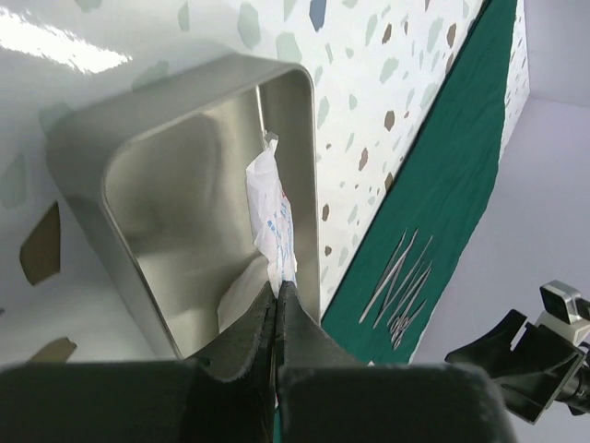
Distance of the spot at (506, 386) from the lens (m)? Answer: It's about 0.421 metres away.
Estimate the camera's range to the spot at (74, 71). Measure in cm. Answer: 9.7 centimetres from the camera.
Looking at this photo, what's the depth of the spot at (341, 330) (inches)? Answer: Roughly 14.3 inches.
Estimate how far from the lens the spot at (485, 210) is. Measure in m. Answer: That's 0.863 metres.
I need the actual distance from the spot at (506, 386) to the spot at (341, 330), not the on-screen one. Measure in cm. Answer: 22.7 centimetres or so.
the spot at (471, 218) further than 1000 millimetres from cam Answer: No.
